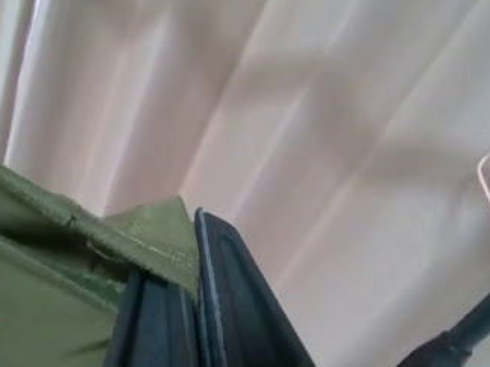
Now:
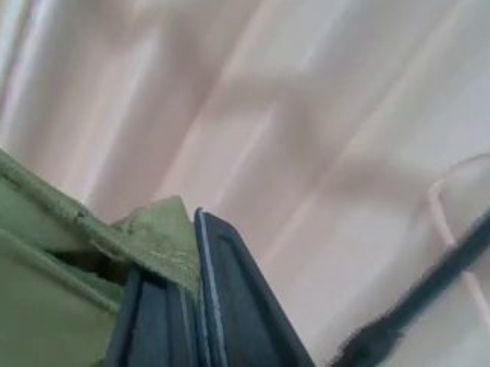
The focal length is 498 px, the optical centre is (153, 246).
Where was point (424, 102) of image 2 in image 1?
[474, 70]
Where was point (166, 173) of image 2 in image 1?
[188, 167]
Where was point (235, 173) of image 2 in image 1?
[263, 161]
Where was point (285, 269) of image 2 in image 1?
[323, 260]
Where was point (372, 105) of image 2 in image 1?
[413, 78]
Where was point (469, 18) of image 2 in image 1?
out of view
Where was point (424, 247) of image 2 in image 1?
[479, 236]
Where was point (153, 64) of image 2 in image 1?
[167, 51]
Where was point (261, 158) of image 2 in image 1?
[291, 144]
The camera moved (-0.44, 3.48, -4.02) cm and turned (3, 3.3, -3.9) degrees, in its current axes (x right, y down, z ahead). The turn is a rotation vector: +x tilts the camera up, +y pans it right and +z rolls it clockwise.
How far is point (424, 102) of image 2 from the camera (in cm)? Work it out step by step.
In image 1: (474, 70)
Lens distortion: small
With the camera's turn undone = (474, 70) rotated by (-3, -3.3, 3.9) degrees = (440, 124)
Shift in y = 124 - 102 = 22 px
Pixels from centre = 124 - 246 = -122 px
Depth = (focal length * move down - pixels from centre * move ahead) / shift = (498 * 3.48 - (-122) * (-4.02)) / 22 = (1733.04 - 490.44) / 22 = 1242.6 / 22 = 56.5 cm
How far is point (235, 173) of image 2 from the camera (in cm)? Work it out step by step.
In image 1: (263, 161)
Lens distortion: small
With the camera's turn undone = (263, 161) rotated by (-3, -3.3, 3.9) degrees = (237, 195)
Shift in y = 195 - 173 = 22 px
Pixels from centre = 195 - 246 = -51 px
Depth = (focal length * move down - pixels from centre * move ahead) / shift = (498 * 3.48 - (-51) * (-4.02)) / 22 = (1733.04 - 205.02) / 22 = 1528.02 / 22 = 69.5 cm
